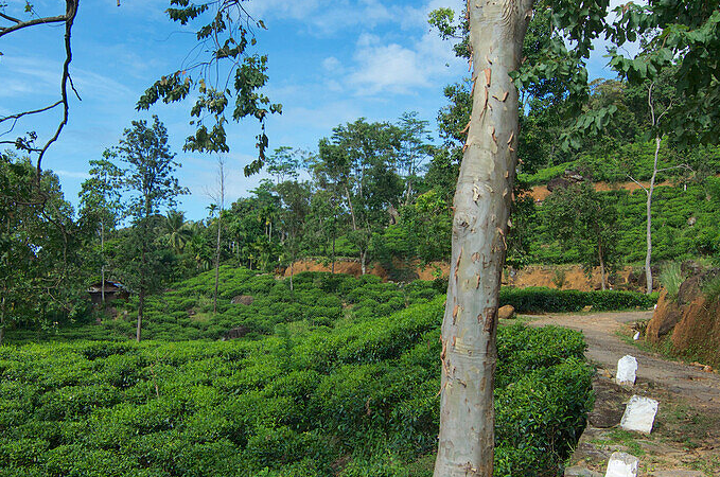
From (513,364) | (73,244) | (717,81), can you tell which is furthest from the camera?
(513,364)

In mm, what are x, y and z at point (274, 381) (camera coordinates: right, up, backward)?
(-1480, -2449, -9477)

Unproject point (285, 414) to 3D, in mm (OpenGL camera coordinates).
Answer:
(-1086, -2571, -8016)

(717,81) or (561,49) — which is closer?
(561,49)

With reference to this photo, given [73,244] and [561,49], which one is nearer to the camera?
[561,49]

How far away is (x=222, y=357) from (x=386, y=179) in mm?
30114

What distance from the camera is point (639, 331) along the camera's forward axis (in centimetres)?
1273

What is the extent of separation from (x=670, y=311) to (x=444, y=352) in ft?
28.9

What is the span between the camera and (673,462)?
4362 mm

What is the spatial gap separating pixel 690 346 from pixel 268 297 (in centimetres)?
2670

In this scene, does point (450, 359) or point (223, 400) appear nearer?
point (450, 359)

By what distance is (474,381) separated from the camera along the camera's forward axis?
3423 millimetres

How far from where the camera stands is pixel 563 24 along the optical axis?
3.89 metres

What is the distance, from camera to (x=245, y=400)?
8497mm

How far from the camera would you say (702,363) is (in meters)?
8.79

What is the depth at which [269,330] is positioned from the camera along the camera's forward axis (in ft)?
88.4

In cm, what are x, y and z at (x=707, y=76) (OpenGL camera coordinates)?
(196, 90, -349)

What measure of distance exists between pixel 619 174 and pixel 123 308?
31.3m

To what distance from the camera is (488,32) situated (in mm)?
3738

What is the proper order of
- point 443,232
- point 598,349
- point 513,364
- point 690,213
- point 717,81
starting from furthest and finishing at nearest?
point 690,213
point 443,232
point 598,349
point 513,364
point 717,81

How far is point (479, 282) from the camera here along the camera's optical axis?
137 inches

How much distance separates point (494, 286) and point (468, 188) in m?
0.62

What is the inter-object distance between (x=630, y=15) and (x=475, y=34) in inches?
34.1
